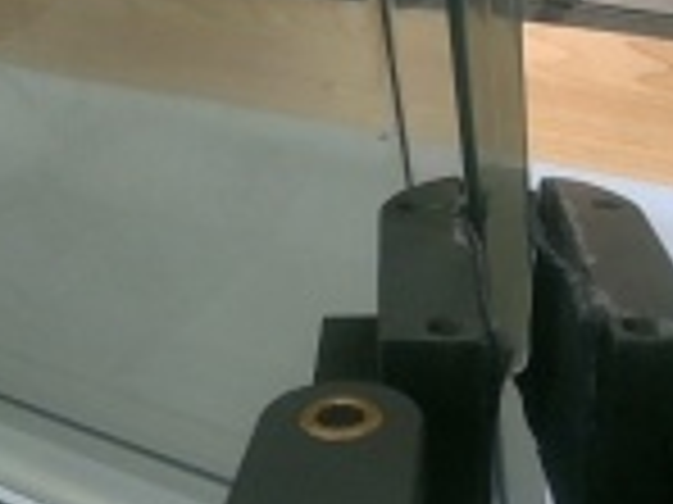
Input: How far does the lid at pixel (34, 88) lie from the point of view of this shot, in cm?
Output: 14.6 cm
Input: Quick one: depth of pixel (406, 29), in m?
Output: 0.095 m
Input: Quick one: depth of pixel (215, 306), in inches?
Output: 6.1 in
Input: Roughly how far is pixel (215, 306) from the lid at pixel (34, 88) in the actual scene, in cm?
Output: 4.1 cm
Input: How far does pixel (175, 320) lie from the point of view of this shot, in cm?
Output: 16.4 cm
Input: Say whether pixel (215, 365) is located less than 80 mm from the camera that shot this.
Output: no
